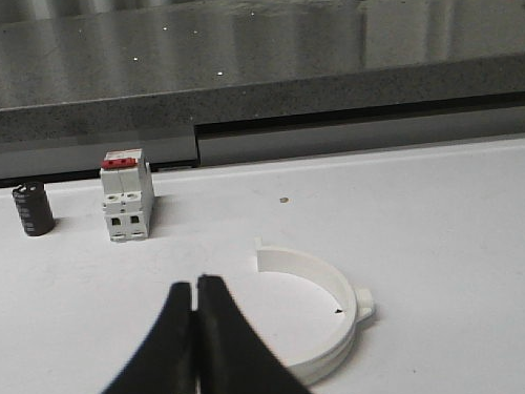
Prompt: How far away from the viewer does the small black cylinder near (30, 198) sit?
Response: 48.9 cm

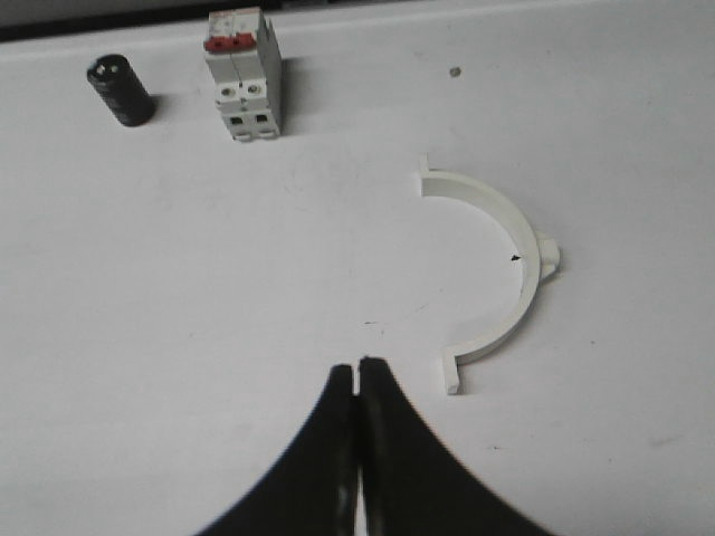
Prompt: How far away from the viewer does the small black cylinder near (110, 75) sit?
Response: 38.1 cm

